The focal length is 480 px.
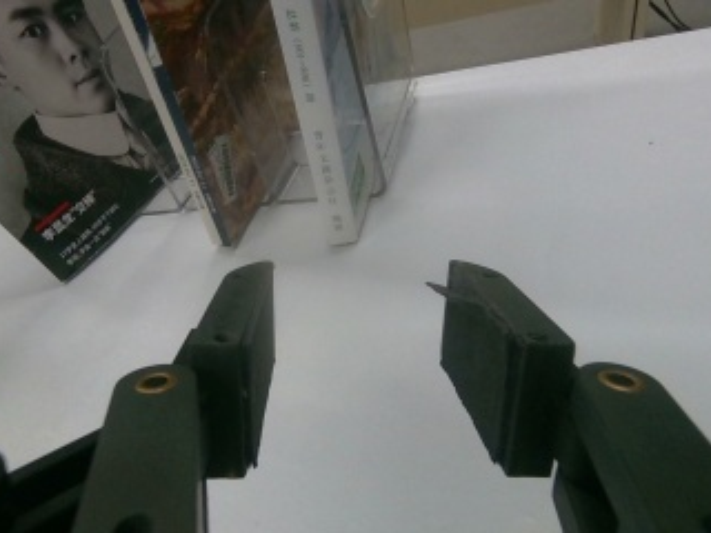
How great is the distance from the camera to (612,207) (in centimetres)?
25.2

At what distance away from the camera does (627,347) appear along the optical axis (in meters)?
0.193

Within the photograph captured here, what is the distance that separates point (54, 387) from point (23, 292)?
0.388ft

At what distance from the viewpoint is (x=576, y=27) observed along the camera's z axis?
2.009 metres

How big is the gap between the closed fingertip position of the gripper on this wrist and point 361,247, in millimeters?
162

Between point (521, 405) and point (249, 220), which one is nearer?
point (521, 405)

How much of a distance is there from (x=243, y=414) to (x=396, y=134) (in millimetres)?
289

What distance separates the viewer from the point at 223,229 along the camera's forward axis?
0.960ft

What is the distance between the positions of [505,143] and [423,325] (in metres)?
0.156

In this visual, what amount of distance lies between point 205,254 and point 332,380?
0.458ft

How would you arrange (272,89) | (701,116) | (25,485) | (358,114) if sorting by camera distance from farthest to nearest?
(272,89) > (701,116) > (358,114) > (25,485)

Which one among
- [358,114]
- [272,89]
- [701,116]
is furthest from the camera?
[272,89]

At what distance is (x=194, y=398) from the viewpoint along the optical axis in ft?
0.209

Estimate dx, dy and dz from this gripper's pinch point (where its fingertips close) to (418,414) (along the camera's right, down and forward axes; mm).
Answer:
(24, 51, 77)

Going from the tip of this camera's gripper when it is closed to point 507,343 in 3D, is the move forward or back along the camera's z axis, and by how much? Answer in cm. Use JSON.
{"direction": "back", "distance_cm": 3.8}

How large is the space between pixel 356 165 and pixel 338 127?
39 mm

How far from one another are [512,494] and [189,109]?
22.5 centimetres

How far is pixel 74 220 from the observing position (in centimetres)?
31.2

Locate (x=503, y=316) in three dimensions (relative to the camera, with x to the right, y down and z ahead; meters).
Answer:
(0.023, 0.008, 0.079)

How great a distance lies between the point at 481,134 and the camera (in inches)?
13.08

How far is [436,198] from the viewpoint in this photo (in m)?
0.291

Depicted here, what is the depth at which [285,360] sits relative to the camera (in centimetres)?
22.4

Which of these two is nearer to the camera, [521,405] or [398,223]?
[521,405]

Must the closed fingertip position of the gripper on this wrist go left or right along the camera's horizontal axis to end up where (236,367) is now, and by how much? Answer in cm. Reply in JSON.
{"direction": "left", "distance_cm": 1.8}

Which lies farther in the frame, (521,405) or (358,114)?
(358,114)

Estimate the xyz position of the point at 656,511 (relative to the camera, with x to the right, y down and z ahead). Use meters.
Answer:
(0.029, 0.024, 0.050)

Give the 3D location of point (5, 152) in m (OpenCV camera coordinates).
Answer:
(-0.209, -0.069, 0.272)
